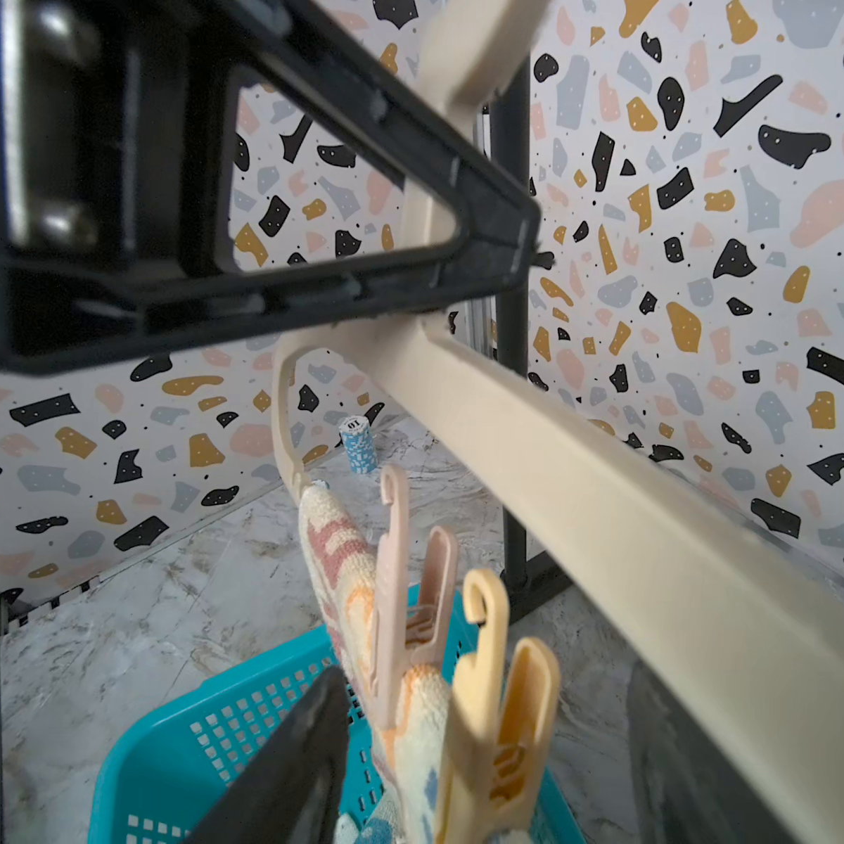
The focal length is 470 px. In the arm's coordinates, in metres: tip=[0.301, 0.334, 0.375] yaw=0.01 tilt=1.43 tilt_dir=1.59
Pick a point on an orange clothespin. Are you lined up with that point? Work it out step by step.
Orange clothespin: pixel (496, 748)
Spot straight below the gripper: (491, 688)
Offset right in the picture ≈ 0.000 m
Offset up in the picture ≈ -0.008 m
Picture right, in the arm's axes = (cos(yaw), sin(yaw)) = (cos(0.01), sin(0.01)) = (1.000, 0.010)
Picture up, in the arm's axes = (-sin(yaw), cos(yaw)) = (-0.010, 1.000)
Move = offset right · picture right + offset up · picture up = 0.000 · (1.000, 0.010) + (-0.008) · (-0.010, 1.000) = (0.000, -0.008) m
Goal = tip + move = (0.301, 0.334) + (0.000, -0.008) = (0.301, 0.326) m
Length of the move = √(0.000² + (-0.008)²) = 0.008 m
Lined up (within 0.02 m)? 0.008 < 0.02, so yes
